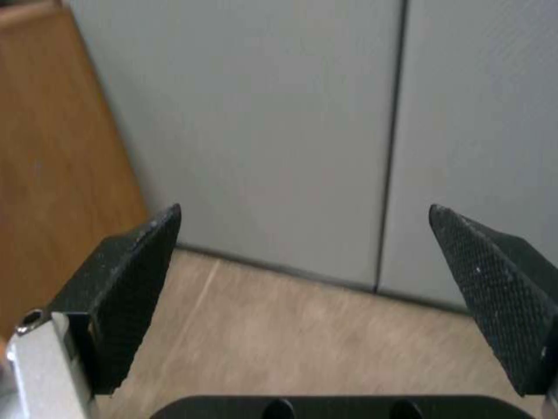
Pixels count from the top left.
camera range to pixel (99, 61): 543 mm
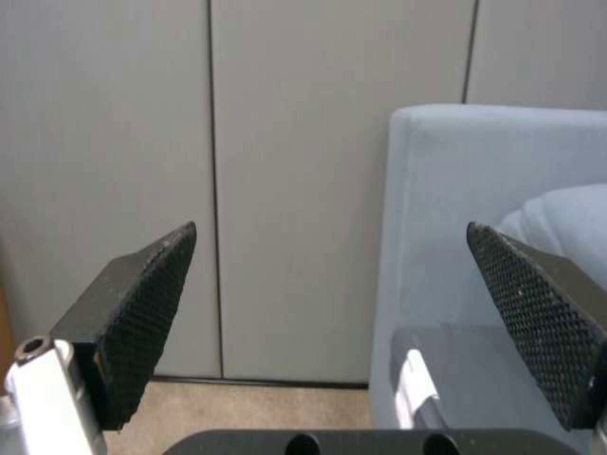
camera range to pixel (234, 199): 759 mm
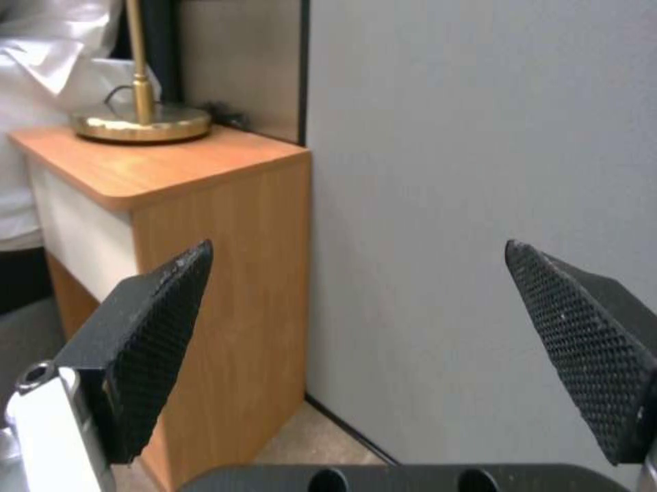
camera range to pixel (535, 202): 459 mm
